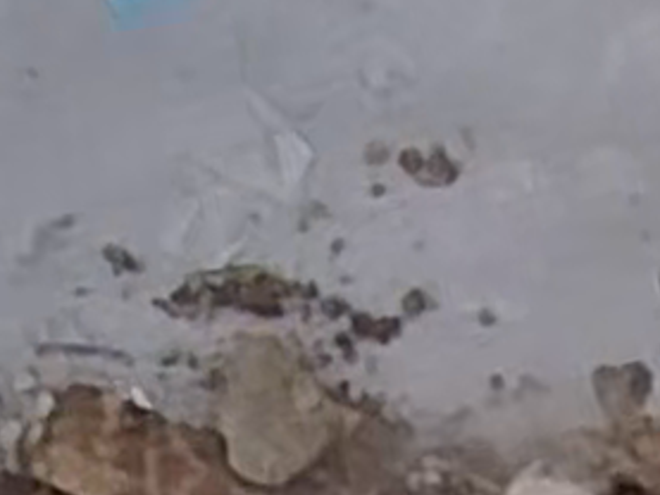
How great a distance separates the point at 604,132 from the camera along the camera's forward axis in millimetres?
1154

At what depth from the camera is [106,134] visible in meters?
1.151

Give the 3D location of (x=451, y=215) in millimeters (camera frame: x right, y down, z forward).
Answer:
(75, -20, 1144)

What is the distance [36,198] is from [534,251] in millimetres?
312

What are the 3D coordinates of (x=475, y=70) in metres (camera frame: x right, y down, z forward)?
(0.092, -0.112, 1.172)

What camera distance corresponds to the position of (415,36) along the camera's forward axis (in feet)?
3.869

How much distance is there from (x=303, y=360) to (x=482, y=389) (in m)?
0.111

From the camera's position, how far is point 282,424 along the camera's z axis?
1.092m

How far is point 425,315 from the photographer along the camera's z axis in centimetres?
113.1

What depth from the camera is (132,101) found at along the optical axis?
1.153 m

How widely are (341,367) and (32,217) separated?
0.215 meters

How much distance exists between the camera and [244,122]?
1153 mm

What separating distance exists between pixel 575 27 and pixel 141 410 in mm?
368

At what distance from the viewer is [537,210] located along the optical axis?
44.99 inches

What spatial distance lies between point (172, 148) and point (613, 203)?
0.908ft

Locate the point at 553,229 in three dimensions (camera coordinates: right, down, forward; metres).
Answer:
(0.138, -0.011, 1.140)

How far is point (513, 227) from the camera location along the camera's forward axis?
1.142 m
